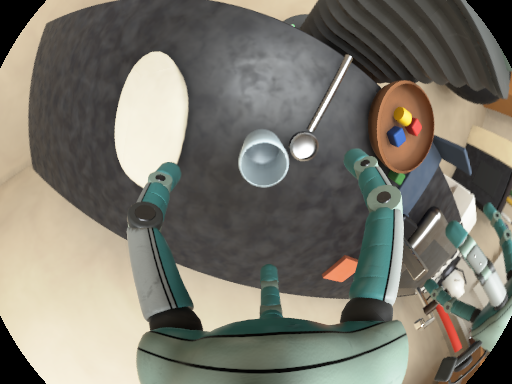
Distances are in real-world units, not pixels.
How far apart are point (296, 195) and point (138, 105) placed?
14.47 inches

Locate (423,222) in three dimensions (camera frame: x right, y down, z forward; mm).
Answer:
(574, 104, 379)

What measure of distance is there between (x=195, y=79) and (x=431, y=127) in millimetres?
519

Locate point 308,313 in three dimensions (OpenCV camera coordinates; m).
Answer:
(0.293, 0.679, 0.759)

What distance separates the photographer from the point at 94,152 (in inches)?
11.70

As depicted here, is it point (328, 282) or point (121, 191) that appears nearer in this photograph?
point (121, 191)

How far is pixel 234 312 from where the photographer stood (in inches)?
24.90

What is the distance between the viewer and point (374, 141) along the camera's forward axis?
0.857 ft

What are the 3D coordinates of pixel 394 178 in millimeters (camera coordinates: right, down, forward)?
(317, -31, 302)

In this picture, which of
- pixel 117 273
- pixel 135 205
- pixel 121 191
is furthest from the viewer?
pixel 117 273

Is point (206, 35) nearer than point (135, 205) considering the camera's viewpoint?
No

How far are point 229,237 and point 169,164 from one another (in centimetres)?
33.4

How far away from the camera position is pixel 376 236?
52 mm

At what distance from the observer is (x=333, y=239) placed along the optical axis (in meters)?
0.42

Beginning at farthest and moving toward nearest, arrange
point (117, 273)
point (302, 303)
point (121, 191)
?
1. point (302, 303)
2. point (117, 273)
3. point (121, 191)

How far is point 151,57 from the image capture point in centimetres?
19.8

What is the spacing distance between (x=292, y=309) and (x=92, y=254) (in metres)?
1.03

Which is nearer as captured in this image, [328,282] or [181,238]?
[181,238]

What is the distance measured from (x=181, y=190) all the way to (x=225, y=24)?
347 millimetres

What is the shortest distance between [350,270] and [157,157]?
2.095 ft

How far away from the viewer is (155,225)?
0.214 ft

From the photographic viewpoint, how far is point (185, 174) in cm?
33.3

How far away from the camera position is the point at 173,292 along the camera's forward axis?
45 millimetres
